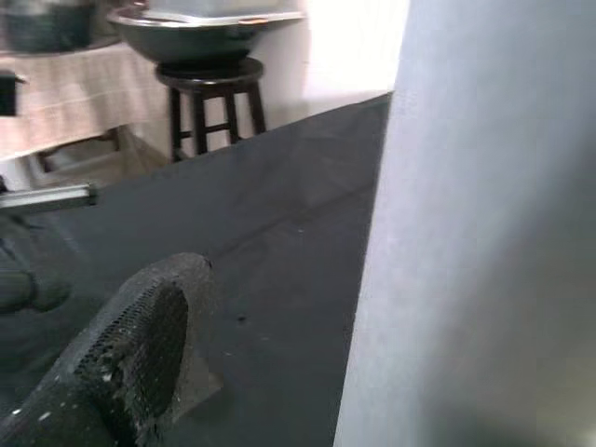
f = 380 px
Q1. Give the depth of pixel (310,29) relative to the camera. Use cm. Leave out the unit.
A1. 91.9

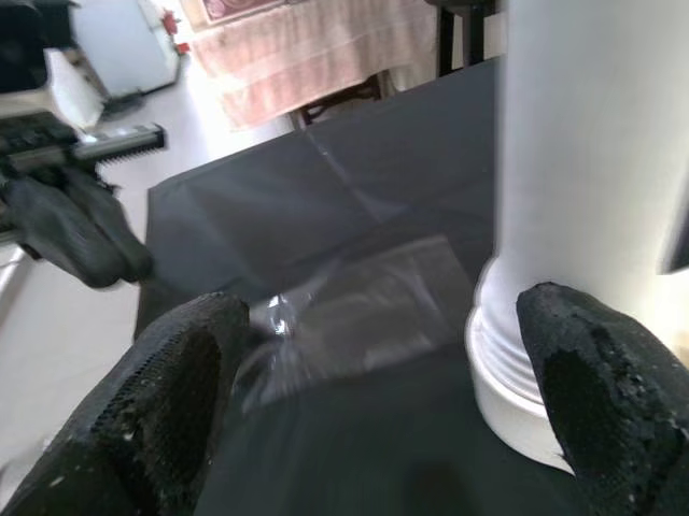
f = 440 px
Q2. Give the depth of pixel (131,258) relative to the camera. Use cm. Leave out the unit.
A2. 16.0

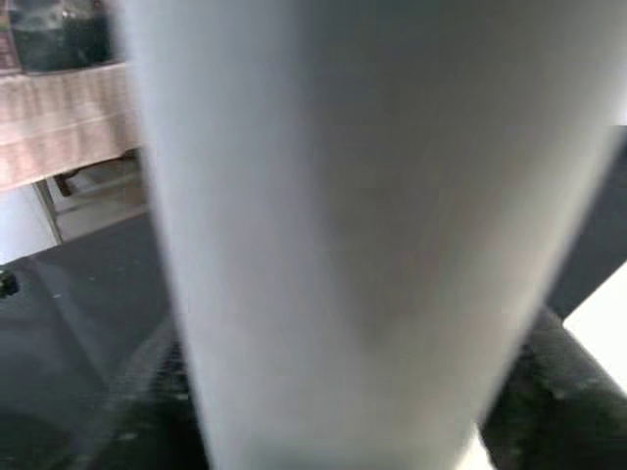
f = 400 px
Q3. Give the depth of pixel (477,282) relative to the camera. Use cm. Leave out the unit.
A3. 5.3

